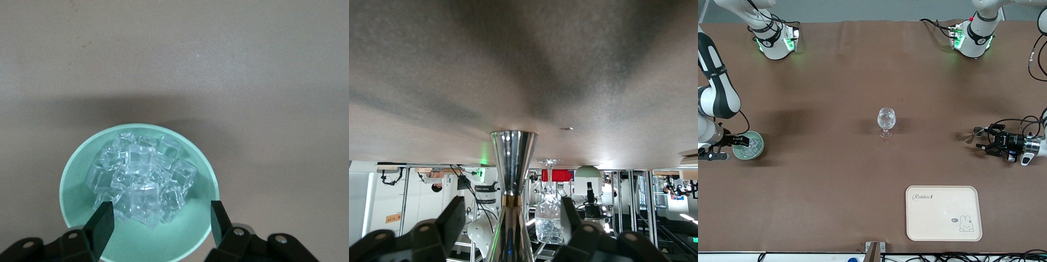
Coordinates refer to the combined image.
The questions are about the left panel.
sensor-to-ice at 142,174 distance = 0.20 metres
the spot at 319,143–the ice at 142,174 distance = 0.19 metres
the spot at 71,152 camera depth = 0.22 metres
camera depth of the spot at 145,207 = 0.21 metres
the spot at 320,234 depth (from camera) = 0.25 metres
the spot at 319,143 depth (from camera) = 0.23 metres
the spot at 158,220 observed depth = 0.21 metres
depth of the spot at 1,182 = 0.23 metres
